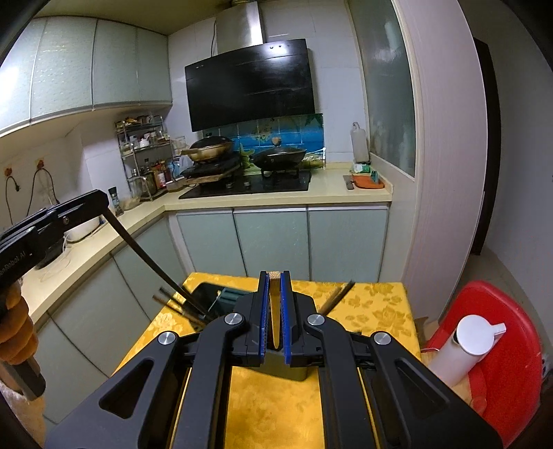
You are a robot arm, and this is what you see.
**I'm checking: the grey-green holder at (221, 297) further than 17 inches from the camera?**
no

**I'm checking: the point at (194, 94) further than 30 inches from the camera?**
yes

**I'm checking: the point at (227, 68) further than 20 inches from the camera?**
yes

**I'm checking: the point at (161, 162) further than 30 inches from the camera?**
yes

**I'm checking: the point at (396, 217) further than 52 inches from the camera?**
no

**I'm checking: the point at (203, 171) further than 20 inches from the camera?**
yes

